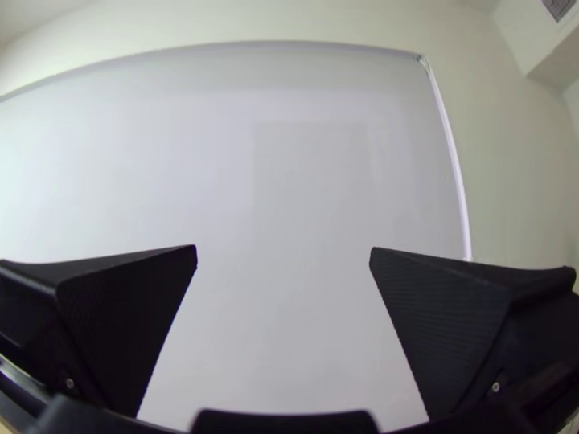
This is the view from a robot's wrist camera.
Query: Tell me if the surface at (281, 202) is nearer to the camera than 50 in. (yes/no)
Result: Yes.
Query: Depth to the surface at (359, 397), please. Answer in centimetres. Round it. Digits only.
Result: 53
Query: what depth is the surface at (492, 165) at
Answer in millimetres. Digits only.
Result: 589
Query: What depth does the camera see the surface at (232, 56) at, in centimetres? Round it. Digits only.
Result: 60
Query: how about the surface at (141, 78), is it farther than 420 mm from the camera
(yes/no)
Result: Yes.
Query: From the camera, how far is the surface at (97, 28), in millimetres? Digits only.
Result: 583
